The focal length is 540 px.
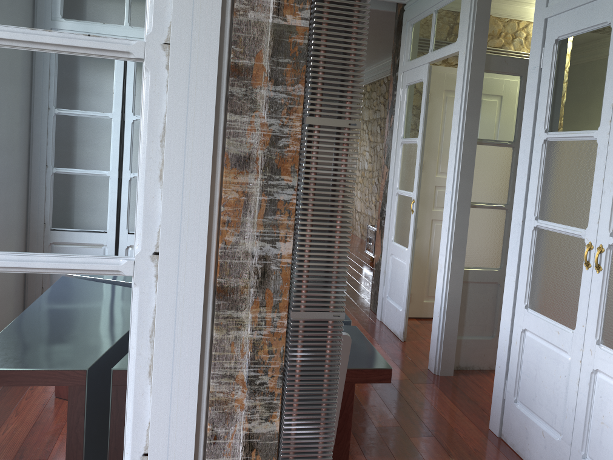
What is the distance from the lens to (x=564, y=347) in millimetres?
2442

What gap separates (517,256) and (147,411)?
2.20 m

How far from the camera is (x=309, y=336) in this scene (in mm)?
1137

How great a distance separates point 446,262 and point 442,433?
1.12m

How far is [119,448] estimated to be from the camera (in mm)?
1152

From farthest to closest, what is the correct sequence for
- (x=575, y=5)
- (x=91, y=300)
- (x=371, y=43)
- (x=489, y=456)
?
(x=371, y=43) > (x=489, y=456) > (x=575, y=5) > (x=91, y=300)

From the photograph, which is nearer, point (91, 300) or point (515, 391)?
point (91, 300)

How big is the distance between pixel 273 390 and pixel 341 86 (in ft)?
2.15

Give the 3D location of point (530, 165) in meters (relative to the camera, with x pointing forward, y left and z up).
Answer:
(2.72, -1.14, 0.33)

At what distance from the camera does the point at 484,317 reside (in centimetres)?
382

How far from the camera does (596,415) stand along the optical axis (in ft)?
7.41

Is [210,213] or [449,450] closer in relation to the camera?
[210,213]

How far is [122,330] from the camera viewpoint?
1.11m

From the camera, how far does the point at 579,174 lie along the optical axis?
94.0 inches

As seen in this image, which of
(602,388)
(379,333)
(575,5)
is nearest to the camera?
(602,388)

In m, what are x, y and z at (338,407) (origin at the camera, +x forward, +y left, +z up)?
(1.64, -0.10, -0.53)

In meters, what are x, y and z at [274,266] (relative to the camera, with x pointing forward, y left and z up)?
(1.12, 0.07, -0.08)

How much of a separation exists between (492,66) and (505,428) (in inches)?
88.1

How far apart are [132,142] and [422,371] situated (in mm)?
3131

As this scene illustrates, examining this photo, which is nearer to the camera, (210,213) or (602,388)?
(210,213)

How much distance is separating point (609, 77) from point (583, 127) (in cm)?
25

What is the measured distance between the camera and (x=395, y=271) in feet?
15.0

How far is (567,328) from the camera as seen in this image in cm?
245
